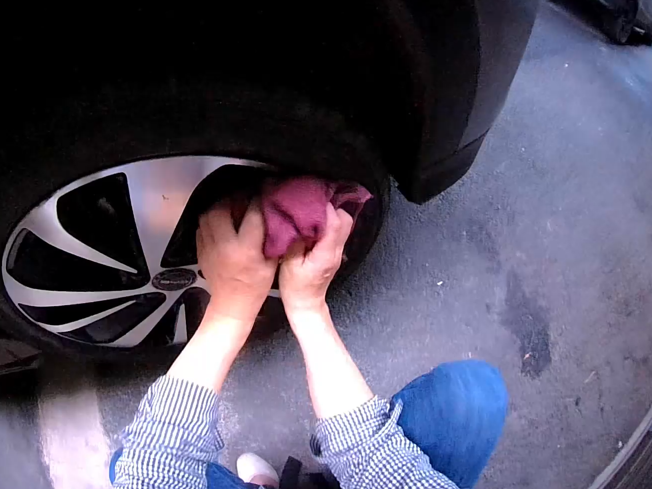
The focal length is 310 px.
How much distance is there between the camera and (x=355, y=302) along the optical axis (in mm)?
739

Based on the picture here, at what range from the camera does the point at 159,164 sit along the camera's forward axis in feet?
0.73

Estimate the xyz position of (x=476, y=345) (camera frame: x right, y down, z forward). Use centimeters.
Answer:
(37.8, 24.6, 66.2)

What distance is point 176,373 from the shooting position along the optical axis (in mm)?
271

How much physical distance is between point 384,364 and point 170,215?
57.6cm

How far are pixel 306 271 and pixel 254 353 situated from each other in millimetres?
467

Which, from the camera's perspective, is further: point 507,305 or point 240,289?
point 507,305

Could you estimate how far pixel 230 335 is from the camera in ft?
0.99

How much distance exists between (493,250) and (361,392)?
62.2 cm

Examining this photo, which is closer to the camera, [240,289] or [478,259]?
[240,289]

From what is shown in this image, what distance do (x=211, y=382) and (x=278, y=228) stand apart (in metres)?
0.17

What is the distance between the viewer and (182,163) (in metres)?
0.23

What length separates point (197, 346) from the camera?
29.7cm

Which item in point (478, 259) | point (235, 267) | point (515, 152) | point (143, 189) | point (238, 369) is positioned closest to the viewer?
point (143, 189)

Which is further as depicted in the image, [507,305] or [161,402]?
[507,305]

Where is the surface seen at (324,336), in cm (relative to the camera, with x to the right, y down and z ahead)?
(0.0, 10.3, 33.6)

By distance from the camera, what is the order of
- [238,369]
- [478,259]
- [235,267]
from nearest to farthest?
1. [235,267]
2. [238,369]
3. [478,259]

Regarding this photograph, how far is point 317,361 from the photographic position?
335 mm

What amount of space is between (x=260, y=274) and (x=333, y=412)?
0.18 meters

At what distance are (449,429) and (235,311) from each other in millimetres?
264

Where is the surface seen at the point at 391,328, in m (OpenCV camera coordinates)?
(0.158, 0.196, 0.700)

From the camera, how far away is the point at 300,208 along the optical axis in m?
0.28

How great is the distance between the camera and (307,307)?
332 millimetres
